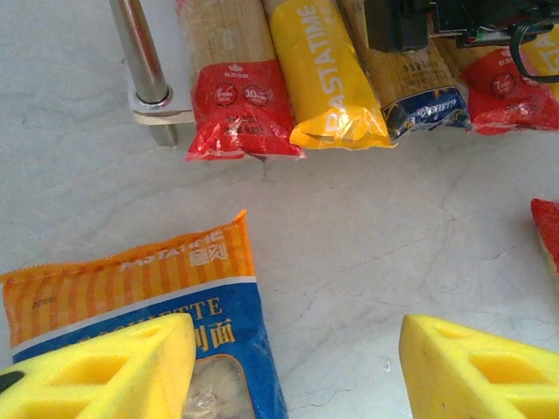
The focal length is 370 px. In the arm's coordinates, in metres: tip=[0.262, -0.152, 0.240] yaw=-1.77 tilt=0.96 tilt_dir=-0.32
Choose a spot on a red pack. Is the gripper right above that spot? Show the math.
Red pack: pixel (240, 100)
Spot straight below the gripper: (253, 371)
Offset right in the picture ≈ -0.022 m
Offset up in the picture ≈ 0.177 m
Picture right, in the arm's axes = (cos(yaw), sin(yaw)) = (cos(-1.77), sin(-1.77)) = (-0.198, -0.980)
Picture up, in the arm's axes = (-sin(yaw), cos(yaw)) = (0.980, -0.198)
Move = offset right × picture right + offset up × picture up = -0.022 × (-0.198, -0.980) + 0.177 × (0.980, -0.198) = (0.178, -0.013) m
Goal = tip + move = (0.262, -0.152) + (0.178, -0.013) = (0.440, -0.165) m
Distance to move = √(0.178² + (-0.013)²) = 0.178 m
Lined up (within 0.02 m)? 0.178 ≥ 0.02, so no
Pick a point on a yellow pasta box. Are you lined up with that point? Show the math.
Yellow pasta box: pixel (334, 100)
Spot straight below the gripper: (253, 371)
Offset right in the picture ≈ 0.047 m
Offset up in the picture ≈ 0.178 m
Picture right, in the arm's axes = (cos(yaw), sin(yaw)) = (cos(-1.77), sin(-1.77)) = (-0.198, -0.980)
Picture up, in the arm's axes = (-sin(yaw), cos(yaw)) = (0.980, -0.198)
Move = offset right × picture right + offset up × picture up = 0.047 × (-0.198, -0.980) + 0.178 × (0.980, -0.198) = (0.165, -0.081) m
Goal = tip + move = (0.262, -0.152) + (0.165, -0.081) = (0.427, -0.233) m
Distance to move = √(0.165² + (-0.081)²) = 0.184 m
Lined up (within 0.02 m)? 0.184 ≥ 0.02, so no
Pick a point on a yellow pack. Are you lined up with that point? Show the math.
Yellow pack: pixel (553, 53)
Spot straight below the gripper: (253, 371)
Offset right in the picture ≈ 0.268 m
Offset up in the picture ≈ 0.268 m
Picture right, in the arm's axes = (cos(yaw), sin(yaw)) = (cos(-1.77), sin(-1.77)) = (-0.198, -0.980)
Picture up, in the arm's axes = (-sin(yaw), cos(yaw)) = (0.980, -0.198)
Move = offset right × picture right + offset up × picture up = 0.268 × (-0.198, -0.980) + 0.268 × (0.980, -0.198) = (0.210, -0.316) m
Goal = tip + move = (0.262, -0.152) + (0.210, -0.316) = (0.472, -0.468) m
Distance to move = √(0.210² + (-0.316)²) = 0.379 m
Lined up (within 0.02 m)? 0.379 ≥ 0.02, so no
